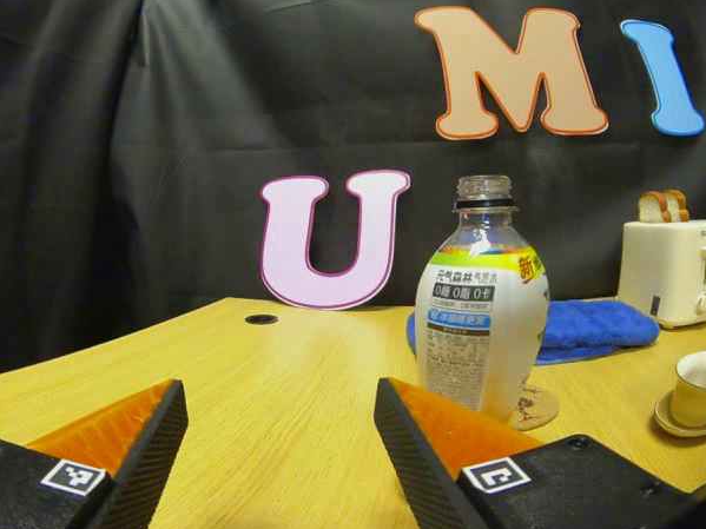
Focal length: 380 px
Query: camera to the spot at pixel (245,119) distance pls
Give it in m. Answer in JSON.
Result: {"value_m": 0.751}
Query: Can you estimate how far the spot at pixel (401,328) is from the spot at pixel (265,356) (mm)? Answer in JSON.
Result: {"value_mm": 234}
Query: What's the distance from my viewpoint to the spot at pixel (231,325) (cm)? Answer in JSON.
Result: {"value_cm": 60.5}
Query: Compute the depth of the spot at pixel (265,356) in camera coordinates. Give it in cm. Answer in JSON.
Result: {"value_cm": 47.0}
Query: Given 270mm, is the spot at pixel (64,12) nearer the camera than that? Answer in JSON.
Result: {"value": false}
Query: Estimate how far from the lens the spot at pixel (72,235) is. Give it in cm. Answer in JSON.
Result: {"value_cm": 58.8}
